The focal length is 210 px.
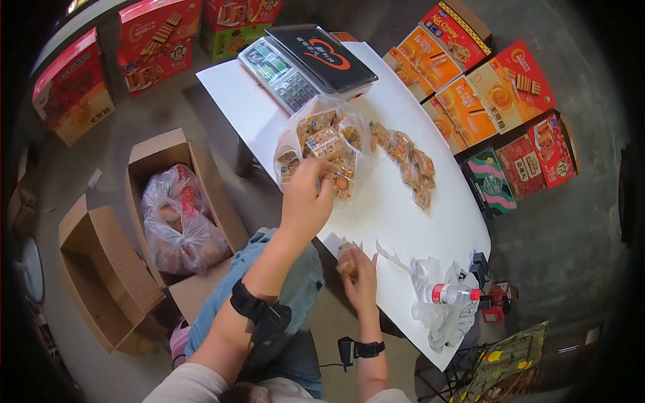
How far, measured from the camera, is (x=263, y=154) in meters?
0.469

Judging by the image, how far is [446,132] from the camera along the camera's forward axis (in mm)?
1113

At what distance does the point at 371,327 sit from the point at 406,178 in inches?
18.60

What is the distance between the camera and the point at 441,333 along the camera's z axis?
0.521m

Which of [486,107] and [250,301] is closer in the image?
[250,301]

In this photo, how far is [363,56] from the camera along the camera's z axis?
36.54 inches

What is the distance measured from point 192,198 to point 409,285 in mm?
745

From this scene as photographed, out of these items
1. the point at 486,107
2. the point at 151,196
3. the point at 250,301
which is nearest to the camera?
the point at 250,301

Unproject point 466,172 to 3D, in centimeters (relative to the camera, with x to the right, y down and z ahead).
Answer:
(100.6, -17.0, 117.1)

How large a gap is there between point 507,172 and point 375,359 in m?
1.395

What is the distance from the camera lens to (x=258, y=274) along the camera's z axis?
0.248 metres

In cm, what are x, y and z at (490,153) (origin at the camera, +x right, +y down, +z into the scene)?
(107.9, -27.6, 97.2)

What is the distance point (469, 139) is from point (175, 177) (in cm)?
151.9

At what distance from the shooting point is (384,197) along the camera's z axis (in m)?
0.590

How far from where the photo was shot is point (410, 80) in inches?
43.18

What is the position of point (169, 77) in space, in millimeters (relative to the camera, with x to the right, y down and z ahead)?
(-879, -687, 802)

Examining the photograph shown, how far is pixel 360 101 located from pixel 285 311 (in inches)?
26.66

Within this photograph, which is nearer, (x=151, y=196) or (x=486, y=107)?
(x=151, y=196)

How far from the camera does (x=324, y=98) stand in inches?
17.72

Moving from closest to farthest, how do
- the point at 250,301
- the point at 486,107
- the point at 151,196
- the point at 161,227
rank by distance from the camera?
1. the point at 250,301
2. the point at 161,227
3. the point at 151,196
4. the point at 486,107

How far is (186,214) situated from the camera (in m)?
0.507

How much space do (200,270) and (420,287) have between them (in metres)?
0.666
